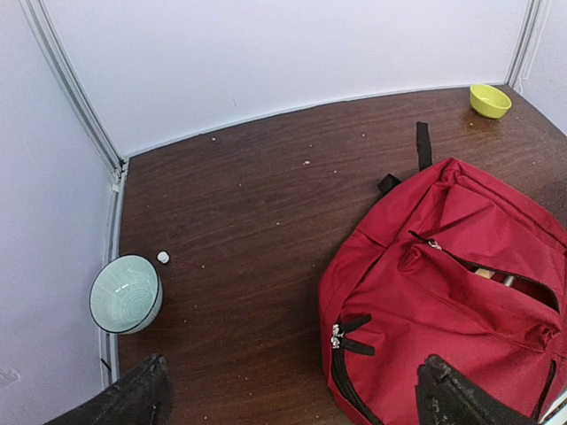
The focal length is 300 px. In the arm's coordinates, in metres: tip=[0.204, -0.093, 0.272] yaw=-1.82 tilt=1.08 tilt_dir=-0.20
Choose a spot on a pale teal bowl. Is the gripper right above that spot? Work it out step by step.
Pale teal bowl: at (127, 291)
Where the gripper would land: (311, 405)
Offset right in the image ~ -0.256 m
Offset up in the image ~ 0.131 m
Image right, in the arm's axes = (cos(yaw), sin(yaw)) = (cos(-1.82), sin(-1.82)) = (-0.247, -0.969)
Image up, in the arm's axes = (-sin(yaw), cos(yaw)) = (0.969, -0.247)
Move = offset right * image right + offset up * image up = -0.256 * (-0.247, -0.969) + 0.131 * (0.969, -0.247) = (0.190, 0.216) m
Target = tip + move = (0.204, -0.093) + (0.190, 0.216) = (0.394, 0.123) m
Distance to move = sqrt(0.190**2 + 0.216**2) = 0.288 m
Lined up (within 0.02 m)? 0.288 >= 0.02, so no
